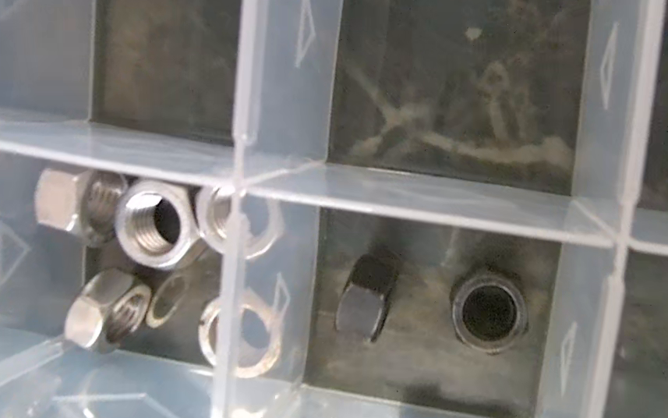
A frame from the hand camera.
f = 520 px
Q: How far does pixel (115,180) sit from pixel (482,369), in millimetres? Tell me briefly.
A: Straight-line distance, pixel (482,369) to pixel (115,180): 119 millimetres.
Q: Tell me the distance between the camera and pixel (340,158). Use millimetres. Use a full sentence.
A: The distance from the camera to pixel (340,158) is 158 millimetres.
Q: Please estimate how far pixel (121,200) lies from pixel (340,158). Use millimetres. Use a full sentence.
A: The distance from pixel (121,200) to pixel (340,158) is 63 millimetres.
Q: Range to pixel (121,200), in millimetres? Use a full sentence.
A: In this image, the depth of pixel (121,200) is roughly 164 millimetres.
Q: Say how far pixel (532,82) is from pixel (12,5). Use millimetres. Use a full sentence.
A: A straight line from pixel (532,82) to pixel (12,5) would be 132 millimetres long.
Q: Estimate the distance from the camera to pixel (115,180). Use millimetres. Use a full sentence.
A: Relative to the camera, pixel (115,180) sits at a depth of 167 millimetres.
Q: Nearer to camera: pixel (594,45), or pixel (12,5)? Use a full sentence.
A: Between pixel (594,45) and pixel (12,5), the lens is nearest to pixel (594,45).
